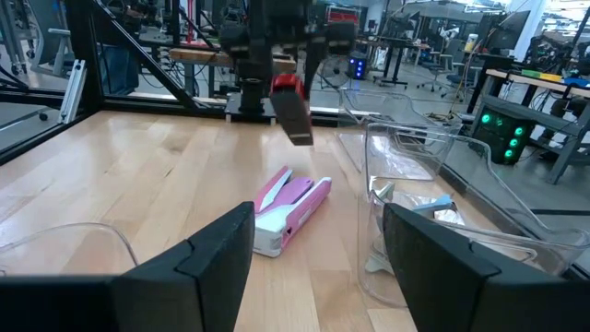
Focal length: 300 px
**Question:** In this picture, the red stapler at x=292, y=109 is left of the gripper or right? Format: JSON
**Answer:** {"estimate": "left"}

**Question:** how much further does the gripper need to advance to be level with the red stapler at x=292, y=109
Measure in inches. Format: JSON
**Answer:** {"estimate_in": 12.6}

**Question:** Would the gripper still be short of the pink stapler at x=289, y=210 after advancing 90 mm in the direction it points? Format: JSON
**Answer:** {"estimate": true}

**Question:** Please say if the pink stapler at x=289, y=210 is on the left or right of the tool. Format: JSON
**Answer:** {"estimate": "left"}

